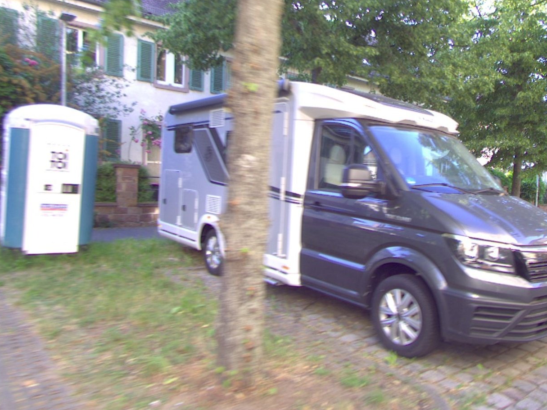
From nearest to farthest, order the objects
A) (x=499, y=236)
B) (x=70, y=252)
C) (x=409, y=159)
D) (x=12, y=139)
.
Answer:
(x=499, y=236)
(x=409, y=159)
(x=12, y=139)
(x=70, y=252)

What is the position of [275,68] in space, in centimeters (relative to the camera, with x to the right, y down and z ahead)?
(2, -85, 288)

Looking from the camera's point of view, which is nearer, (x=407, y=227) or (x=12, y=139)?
(x=407, y=227)

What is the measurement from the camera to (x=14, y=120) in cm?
674

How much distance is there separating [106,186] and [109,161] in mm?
624

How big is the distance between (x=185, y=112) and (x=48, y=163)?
2171 mm

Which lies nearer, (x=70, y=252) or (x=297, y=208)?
(x=297, y=208)

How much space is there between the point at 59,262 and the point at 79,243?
444 millimetres

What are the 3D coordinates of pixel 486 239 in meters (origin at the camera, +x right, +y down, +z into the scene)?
(1.71, 0.27, 3.46)

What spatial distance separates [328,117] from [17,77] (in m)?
7.77

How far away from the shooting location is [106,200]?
1151 centimetres

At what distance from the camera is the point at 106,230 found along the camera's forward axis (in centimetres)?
1066

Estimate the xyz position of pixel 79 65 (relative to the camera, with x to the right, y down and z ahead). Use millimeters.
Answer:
(-2018, -1408, 4863)

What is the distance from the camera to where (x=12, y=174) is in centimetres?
682

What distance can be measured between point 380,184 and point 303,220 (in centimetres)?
131

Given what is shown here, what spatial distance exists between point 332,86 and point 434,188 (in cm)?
152

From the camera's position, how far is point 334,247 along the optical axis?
4654 mm

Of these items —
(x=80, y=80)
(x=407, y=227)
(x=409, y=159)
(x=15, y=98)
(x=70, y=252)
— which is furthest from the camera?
(x=80, y=80)

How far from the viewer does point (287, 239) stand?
520 cm

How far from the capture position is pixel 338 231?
15.0 ft

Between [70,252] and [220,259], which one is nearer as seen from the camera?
[220,259]

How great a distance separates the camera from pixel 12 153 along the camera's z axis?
22.3ft

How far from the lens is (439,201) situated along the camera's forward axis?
373cm
